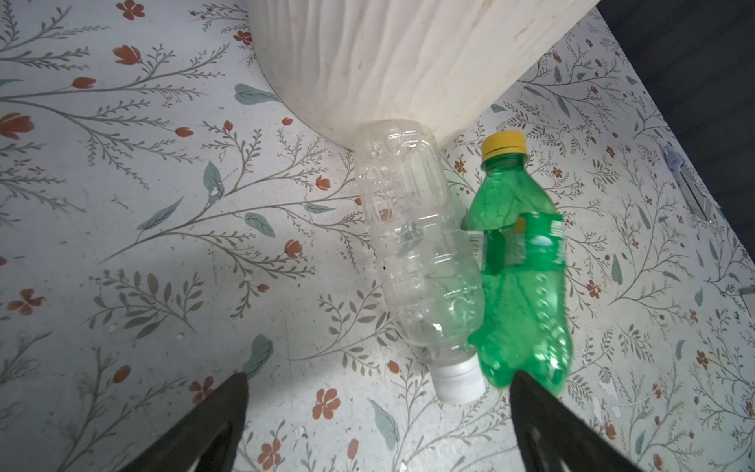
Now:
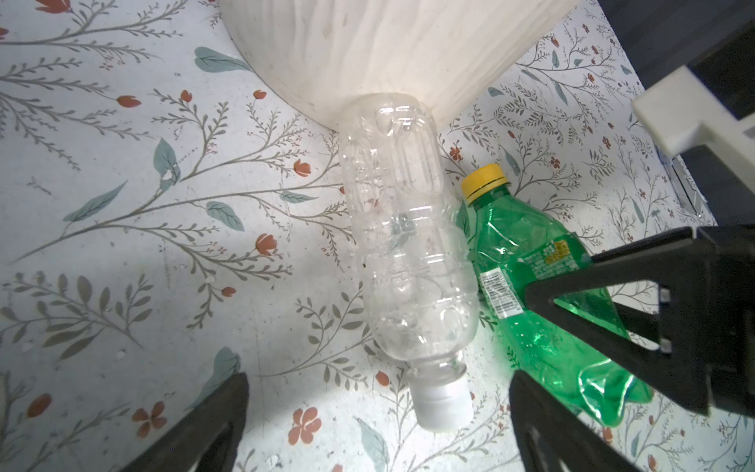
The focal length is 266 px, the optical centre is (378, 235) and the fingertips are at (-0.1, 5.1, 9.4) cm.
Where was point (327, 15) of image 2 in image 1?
[345, 61]
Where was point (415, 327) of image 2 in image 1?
[430, 317]
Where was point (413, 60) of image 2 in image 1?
[417, 93]
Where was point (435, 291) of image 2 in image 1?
[445, 286]
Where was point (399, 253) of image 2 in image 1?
[413, 255]
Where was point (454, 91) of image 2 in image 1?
[454, 114]
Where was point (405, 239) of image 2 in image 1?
[416, 244]
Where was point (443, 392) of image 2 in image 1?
[458, 370]
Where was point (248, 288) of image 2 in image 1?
[279, 285]
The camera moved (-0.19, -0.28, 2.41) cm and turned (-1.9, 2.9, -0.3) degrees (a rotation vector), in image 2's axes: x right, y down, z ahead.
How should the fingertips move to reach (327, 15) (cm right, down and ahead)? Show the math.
Same point in image 1: (345, 61)
Lens distortion: small
Without the rotation = (345, 61) rotated by (1.9, -2.9, 0.3) degrees = (331, 47)
Parallax in y = 47 - 15 = 32 px
Pixels from centre = 47 - 235 = -188 px
Depth = (focal length · move down - pixels from centre · move ahead) / parallax = (266 · (-0.28) - (-188) · 2.41) / 32 = (-74.48 - (-453.08)) / 32 = 378.6 / 32 = 11.8 cm
Right of the camera ≈ -2.2 cm
Down from the camera ≈ -9.2 cm
From the fingertips = (right, down, depth) - fingertips = (-2.2, -9.2, 11.8) - (-0.1, 5.1, 9.4) = (-2.1, -14.3, 2.4) cm
Between the fingers? no
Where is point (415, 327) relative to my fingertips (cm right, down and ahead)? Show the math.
Same point in image 1: (430, 317)
Lens distortion: small
Without the rotation = (430, 317) rotated by (1.9, -2.9, 0.3) degrees = (415, 307)
Parallax in y = 307 - 327 = -20 px
Pixels from centre = 307 - 235 = 72 px
Depth = (focal length · move down - pixels from centre · move ahead) / parallax = (266 · (-0.28) - 72 · 2.41) / (-20) = (-74.48 - 173.52) / (-20) = -248 / (-20) = 12.4 cm
Right of the camera ≈ 1.7 cm
Down from the camera ≈ 4.0 cm
From the fingertips = (right, down, depth) - fingertips = (1.7, 4.0, 12.4) - (-0.1, 5.1, 9.4) = (1.8, -1.1, 3.0) cm
Between the fingers? no
